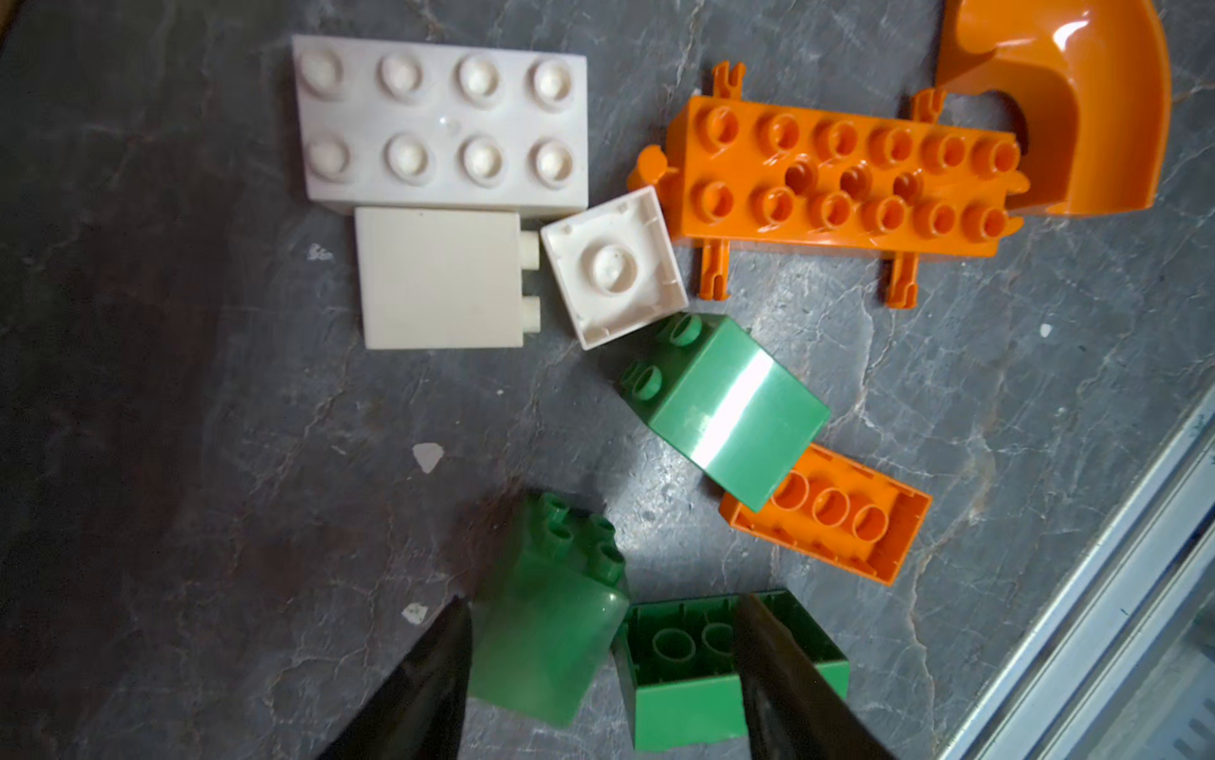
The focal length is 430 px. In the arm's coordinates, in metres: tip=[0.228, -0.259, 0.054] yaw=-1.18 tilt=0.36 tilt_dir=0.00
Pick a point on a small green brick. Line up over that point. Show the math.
Small green brick: pixel (545, 631)
Where the gripper would land: (596, 584)
Gap right in the image ≈ -0.013 m
Gap up in the image ≈ -0.011 m
Image right, in the arm's axes = (cos(yaw), sin(yaw)) = (cos(-1.18), sin(-1.18)) = (0.381, -0.925)
Image up, in the arm's axes = (-sin(yaw), cos(yaw)) = (0.925, 0.381)
Move = gap right × image right + gap up × image up = -0.013 × (0.381, -0.925) + (-0.011) × (0.925, 0.381) = (-0.015, 0.008) m
Goal = tip + move = (0.228, -0.259) + (-0.015, 0.008) = (0.213, -0.251) m
Distance to move = √((-0.015)² + 0.008²) = 0.017 m
Already lined up (within 0.02 m)? 0.017 < 0.02, so yes
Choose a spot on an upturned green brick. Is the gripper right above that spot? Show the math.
Upturned green brick: pixel (685, 685)
Where the gripper would land: (596, 584)
Gap right in the image ≈ 0.024 m
Gap up in the image ≈ -0.031 m
Image right, in the arm's axes = (cos(yaw), sin(yaw)) = (cos(-1.18), sin(-1.18)) = (0.381, -0.925)
Image up, in the arm's axes = (-sin(yaw), cos(yaw)) = (0.925, 0.381)
Move = gap right × image right + gap up × image up = 0.024 × (0.381, -0.925) + (-0.031) × (0.925, 0.381) = (-0.020, -0.034) m
Goal = tip + move = (0.228, -0.259) + (-0.020, -0.034) = (0.208, -0.293) m
Distance to move = √((-0.020)² + (-0.034)²) = 0.039 m
Lined up (within 0.02 m)? 0.039 ≥ 0.02, so no
